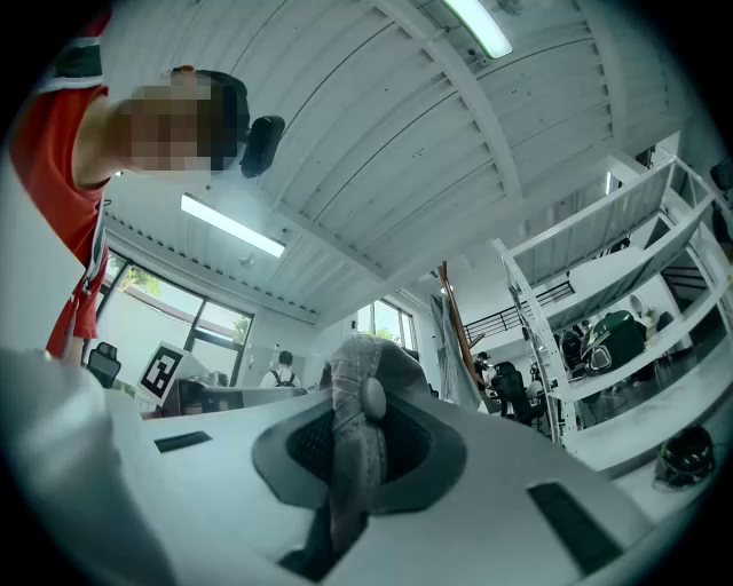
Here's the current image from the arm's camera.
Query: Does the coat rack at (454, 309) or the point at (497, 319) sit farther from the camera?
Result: The point at (497, 319).
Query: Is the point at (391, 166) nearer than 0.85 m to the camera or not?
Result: No.
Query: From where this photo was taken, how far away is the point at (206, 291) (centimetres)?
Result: 222.5 cm.
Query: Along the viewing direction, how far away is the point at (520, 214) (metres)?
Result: 1.402 m.
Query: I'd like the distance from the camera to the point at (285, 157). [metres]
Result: 1.209 m.
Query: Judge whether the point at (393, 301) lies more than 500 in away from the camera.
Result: No.
